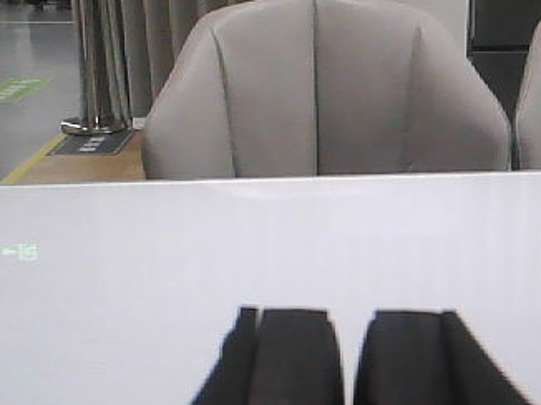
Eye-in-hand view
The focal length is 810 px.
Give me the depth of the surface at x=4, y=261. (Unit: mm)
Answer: approximately 699 millimeters
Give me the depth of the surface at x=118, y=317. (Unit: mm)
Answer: approximately 593 millimeters
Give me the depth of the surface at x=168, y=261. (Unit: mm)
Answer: approximately 686 millimeters
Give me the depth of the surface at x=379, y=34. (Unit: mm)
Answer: approximately 1137 millimeters
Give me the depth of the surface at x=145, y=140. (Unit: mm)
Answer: approximately 1055 millimeters
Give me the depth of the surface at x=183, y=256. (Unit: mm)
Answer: approximately 696 millimeters
